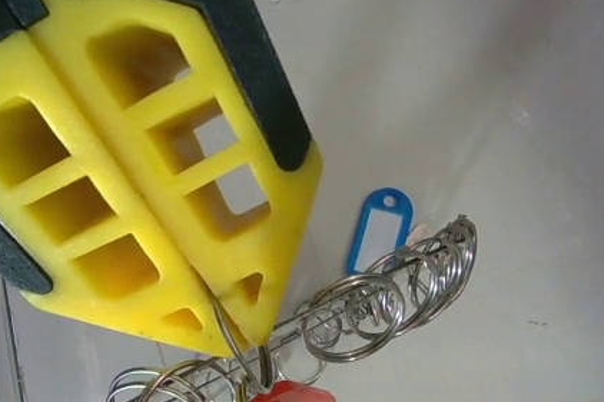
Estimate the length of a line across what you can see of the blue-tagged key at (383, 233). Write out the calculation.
Real size: about 2.2 cm
Edges: (357, 226), (405, 240)
Size in pixels = sqrt((405 - 357)^2 + (240 - 226)^2) = 50 px
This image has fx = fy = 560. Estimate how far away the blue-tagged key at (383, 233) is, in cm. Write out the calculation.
Depth = focal length * real size / size in pixels = 560 * 2.2 / 50 = 24.6 cm
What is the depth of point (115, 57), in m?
0.073
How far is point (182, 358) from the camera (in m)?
0.252
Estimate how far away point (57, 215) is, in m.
0.083
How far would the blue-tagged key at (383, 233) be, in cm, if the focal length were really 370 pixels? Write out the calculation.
Depth = focal length * real size / size in pixels = 370 * 2.2 / 50 = 16.3 cm
